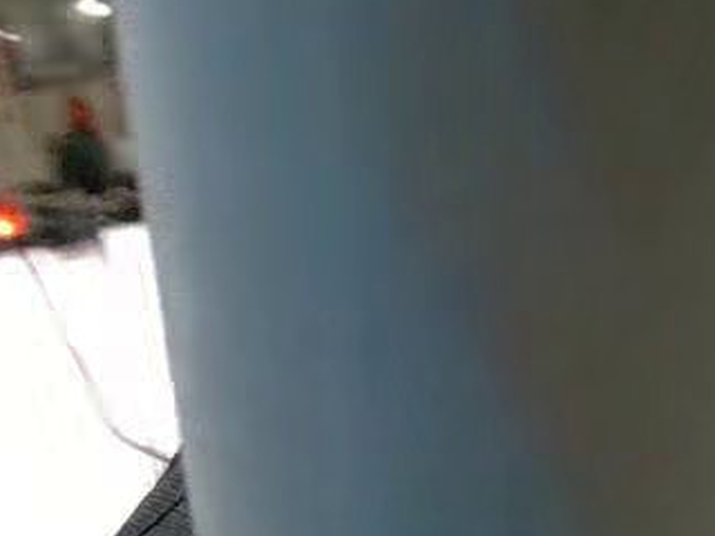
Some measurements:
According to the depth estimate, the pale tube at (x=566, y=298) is 0.048m from the camera.
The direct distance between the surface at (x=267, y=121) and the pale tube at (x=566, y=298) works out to 0.020m.
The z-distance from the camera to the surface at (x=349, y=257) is 0.051m.
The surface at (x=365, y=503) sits 0.054m from the camera.
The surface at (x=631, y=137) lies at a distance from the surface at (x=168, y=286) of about 0.033m.
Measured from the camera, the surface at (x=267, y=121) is 0.052m away.
